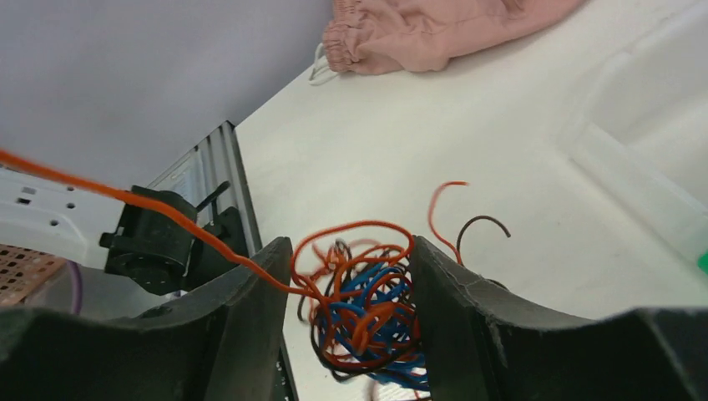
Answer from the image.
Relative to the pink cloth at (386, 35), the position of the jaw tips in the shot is lower.
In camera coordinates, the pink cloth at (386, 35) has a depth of 43.8cm.
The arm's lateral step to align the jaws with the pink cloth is 4.4cm right.
